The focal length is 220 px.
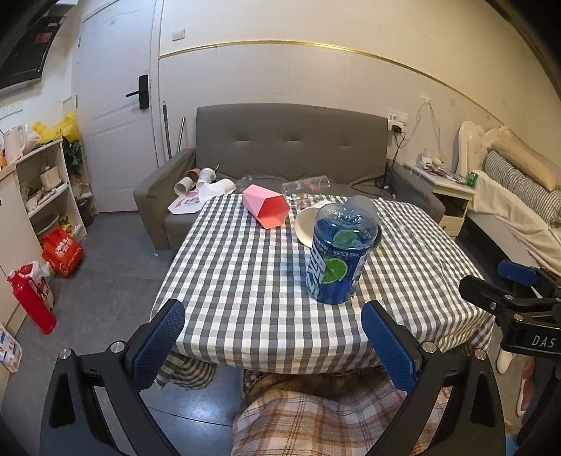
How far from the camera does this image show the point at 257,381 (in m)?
0.35

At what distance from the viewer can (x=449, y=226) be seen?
1.13 m

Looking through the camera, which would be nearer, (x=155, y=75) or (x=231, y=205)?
(x=231, y=205)

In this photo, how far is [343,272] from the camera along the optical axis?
22.4 cm

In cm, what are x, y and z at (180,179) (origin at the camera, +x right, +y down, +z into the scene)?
(-48.9, -32.4, 104.7)

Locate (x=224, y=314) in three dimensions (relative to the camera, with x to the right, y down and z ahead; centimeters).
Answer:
(-5.6, 8.7, 23.9)

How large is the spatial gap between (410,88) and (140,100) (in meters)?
1.78

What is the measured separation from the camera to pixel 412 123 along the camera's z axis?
3.521ft

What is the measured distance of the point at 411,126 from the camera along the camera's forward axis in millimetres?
1088

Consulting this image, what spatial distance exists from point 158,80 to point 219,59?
0.42 m

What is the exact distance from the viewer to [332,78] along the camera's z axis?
0.98 metres

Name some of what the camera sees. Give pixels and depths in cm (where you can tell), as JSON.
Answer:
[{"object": "checked tablecloth", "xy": [245, 280], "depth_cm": 28.7}, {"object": "clear cup", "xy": [306, 187]}, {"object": "pink cup", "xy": [268, 207], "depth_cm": 37.7}, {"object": "blue plastic cup", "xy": [338, 254], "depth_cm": 21.2}, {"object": "grey sofa", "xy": [288, 147], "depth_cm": 112.9}, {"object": "red bottle", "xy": [31, 298]}]

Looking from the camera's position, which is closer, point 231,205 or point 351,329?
point 351,329

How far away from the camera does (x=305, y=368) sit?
0.726 ft

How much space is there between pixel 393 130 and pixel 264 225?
1.23 meters

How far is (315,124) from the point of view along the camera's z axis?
1.07 meters

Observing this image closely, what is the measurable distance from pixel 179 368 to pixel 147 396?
575mm

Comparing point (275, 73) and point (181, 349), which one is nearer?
point (181, 349)
